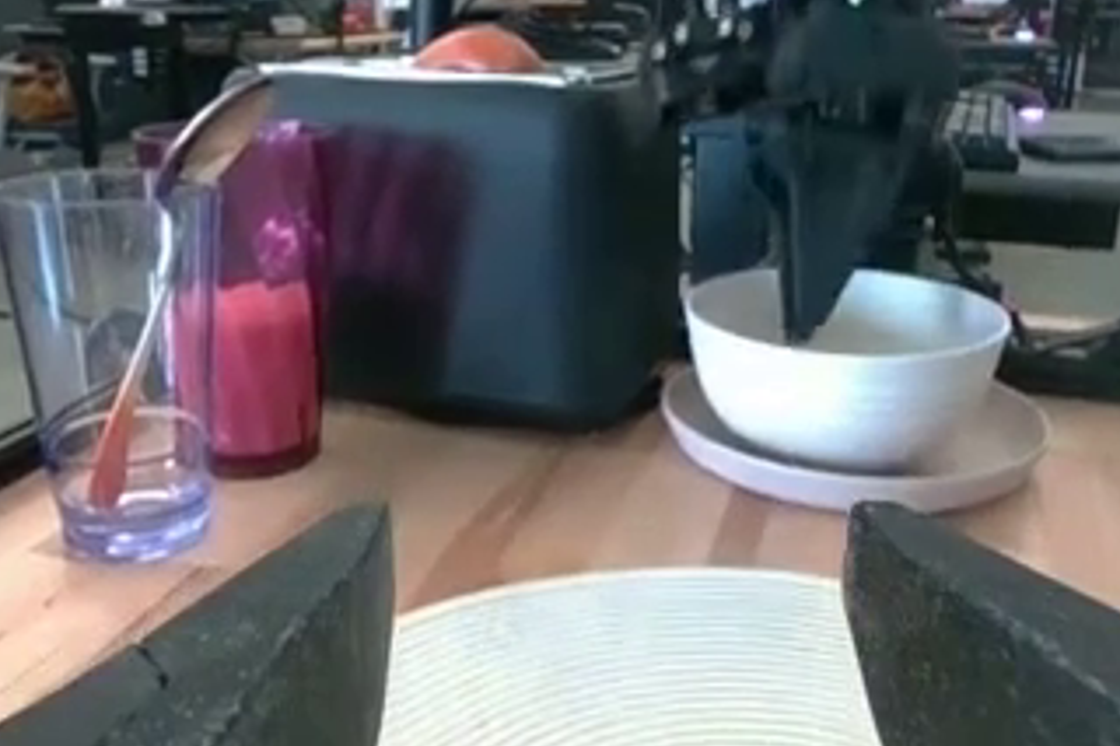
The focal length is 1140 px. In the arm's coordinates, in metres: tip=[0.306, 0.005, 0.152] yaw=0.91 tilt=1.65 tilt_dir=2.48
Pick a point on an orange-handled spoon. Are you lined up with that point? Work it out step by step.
Orange-handled spoon: pixel (117, 446)
Where the gripper would land, going straight down: below the image
Gap right in the image: about -0.167 m
Gap up in the image: about 0.324 m
Image right, in the arm's axes = (cos(yaw), sin(yaw)) = (cos(0.91), sin(0.91)) = (0.614, 0.790)
Image up, in the arm's axes = (-sin(yaw), cos(yaw)) = (-0.790, 0.614)
Move = gap right * image right + gap up * image up = -0.167 * (0.614, 0.790) + 0.324 * (-0.790, 0.614) = (-0.358, 0.067) m
Target = tip + move = (0.306, 0.005) + (-0.358, 0.067) = (-0.052, 0.072) m
Distance to move = sqrt((-0.358)^2 + 0.067^2) = 0.364 m
Lined up (within 0.02 m)? 0.364 >= 0.02, so no
